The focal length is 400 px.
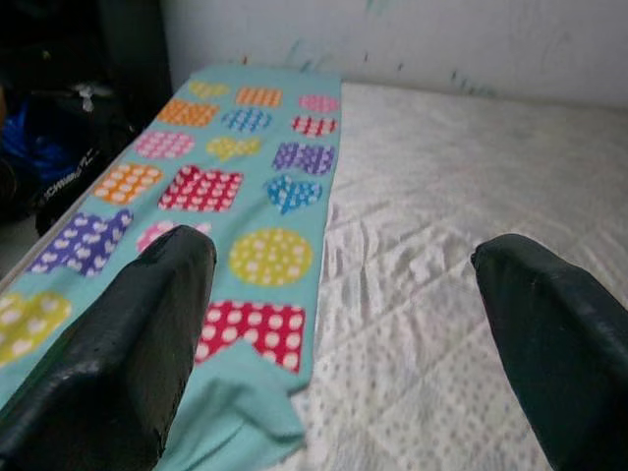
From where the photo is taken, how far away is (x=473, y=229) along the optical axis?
76.5cm

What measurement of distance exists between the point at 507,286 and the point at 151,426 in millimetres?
76

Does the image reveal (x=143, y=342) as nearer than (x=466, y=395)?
Yes

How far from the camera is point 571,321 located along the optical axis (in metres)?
0.066

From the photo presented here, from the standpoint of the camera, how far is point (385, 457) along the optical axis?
427 millimetres

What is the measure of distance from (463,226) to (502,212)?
114 millimetres

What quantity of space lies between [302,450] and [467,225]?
52.8cm

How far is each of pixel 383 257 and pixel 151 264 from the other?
0.628 m

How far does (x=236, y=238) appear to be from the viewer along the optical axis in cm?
68.0

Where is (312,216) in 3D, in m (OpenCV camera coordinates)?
(-0.003, -0.035, 0.749)

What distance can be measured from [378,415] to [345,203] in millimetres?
436

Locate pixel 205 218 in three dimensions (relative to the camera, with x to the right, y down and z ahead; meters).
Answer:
(-0.193, -0.030, 0.714)

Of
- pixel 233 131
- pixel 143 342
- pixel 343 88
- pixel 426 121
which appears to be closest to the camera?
pixel 143 342

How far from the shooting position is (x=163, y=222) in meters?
0.699

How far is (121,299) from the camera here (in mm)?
64

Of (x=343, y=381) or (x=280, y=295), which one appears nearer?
(x=343, y=381)

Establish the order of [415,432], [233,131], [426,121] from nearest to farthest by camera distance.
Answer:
[415,432], [233,131], [426,121]

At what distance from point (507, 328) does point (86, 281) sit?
0.614 metres

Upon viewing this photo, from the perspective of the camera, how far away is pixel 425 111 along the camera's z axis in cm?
123.2

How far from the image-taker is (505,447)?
44.3 cm

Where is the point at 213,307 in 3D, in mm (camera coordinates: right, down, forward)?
(-141, 101, 563)

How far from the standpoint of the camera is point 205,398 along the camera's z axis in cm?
40.9

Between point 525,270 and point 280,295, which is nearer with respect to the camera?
point 525,270
